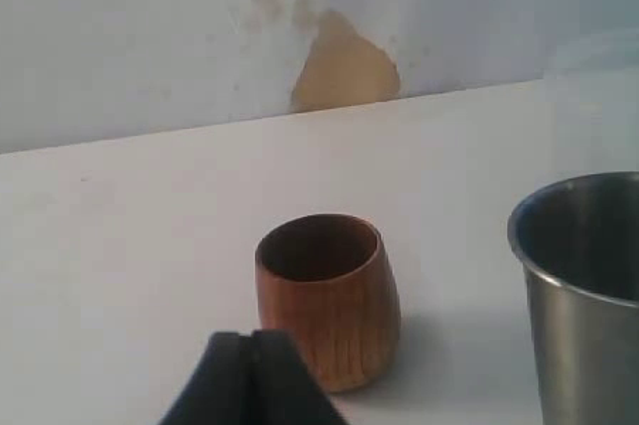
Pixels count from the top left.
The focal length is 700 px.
Input: Suppose the planner mirrors the frame horizontally. Which side, right or left, holds the steel tumbler?
Output: left
Input: Is there more horizontal room between the steel tumbler and the right edge of the photo than between it and the left edge?
Output: no
